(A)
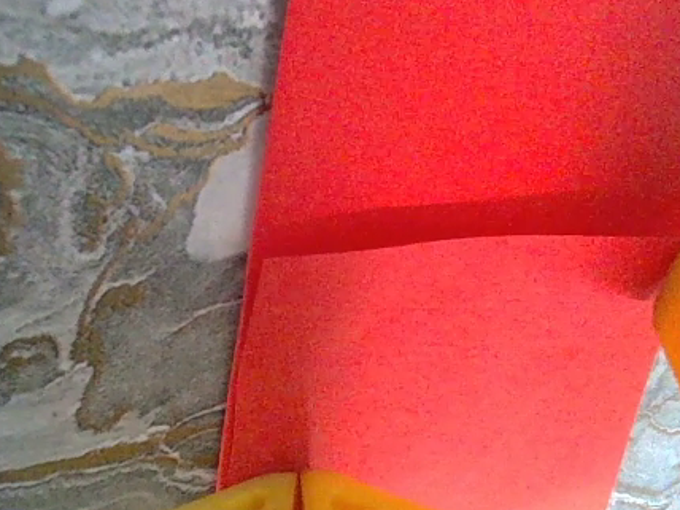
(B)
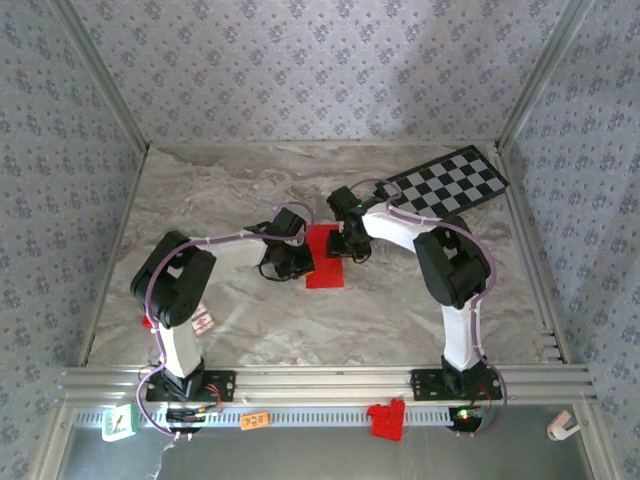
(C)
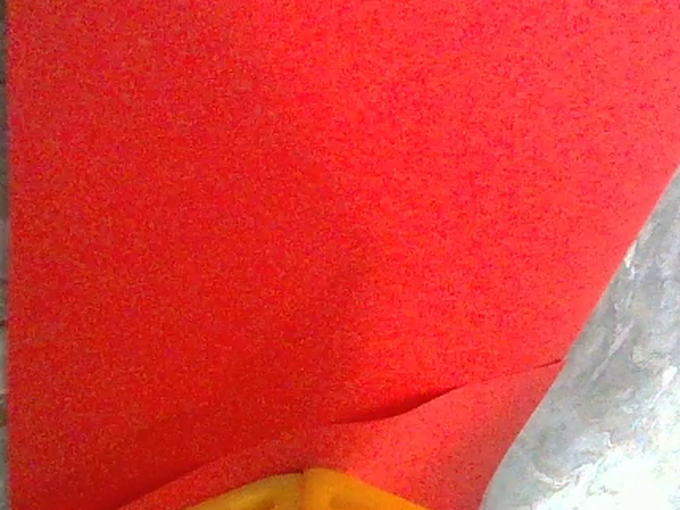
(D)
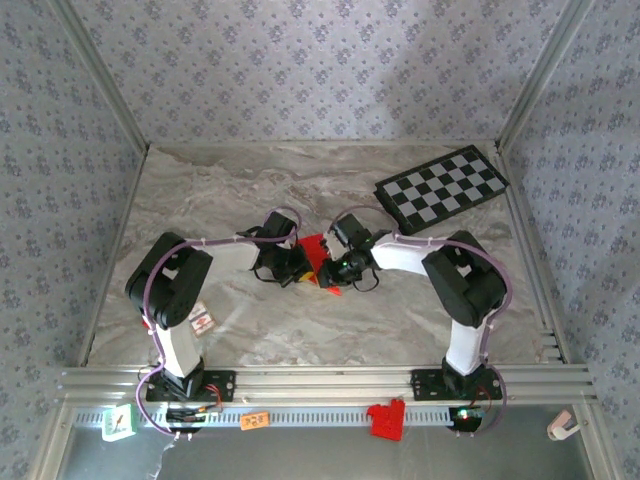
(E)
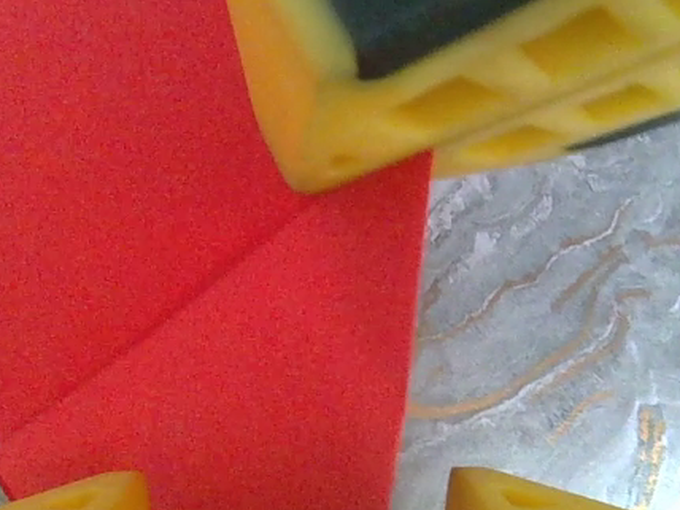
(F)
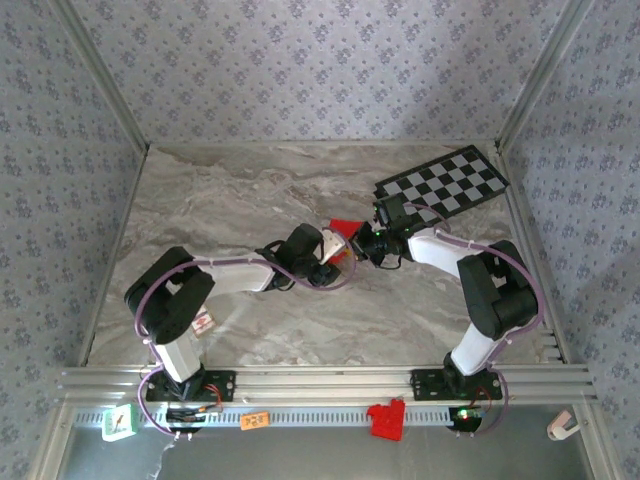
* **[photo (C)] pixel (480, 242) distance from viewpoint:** 0.089 metres
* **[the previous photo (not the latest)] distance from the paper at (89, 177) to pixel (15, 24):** 0.041 metres
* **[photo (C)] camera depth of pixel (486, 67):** 0.072 metres
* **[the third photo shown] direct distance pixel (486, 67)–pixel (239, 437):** 0.053 metres
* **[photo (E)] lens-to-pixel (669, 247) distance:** 0.148 metres
